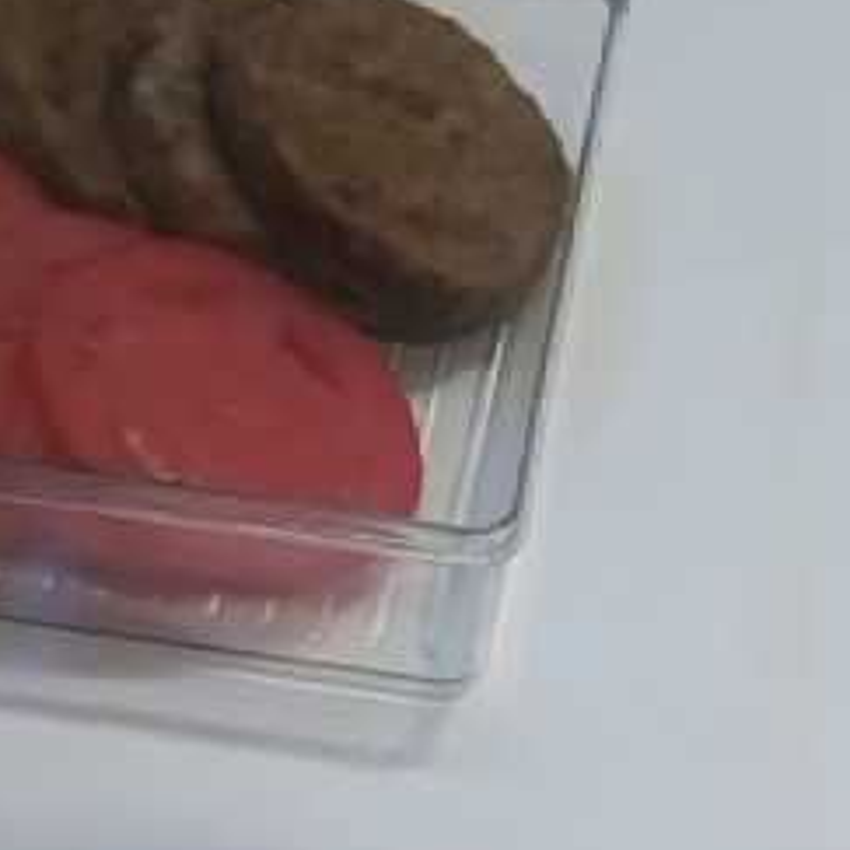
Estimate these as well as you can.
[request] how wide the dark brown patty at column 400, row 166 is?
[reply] roughly 8.4 cm
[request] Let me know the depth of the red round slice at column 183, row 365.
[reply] roughly 33.7 cm
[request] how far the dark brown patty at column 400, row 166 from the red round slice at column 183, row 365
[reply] roughly 7.5 cm
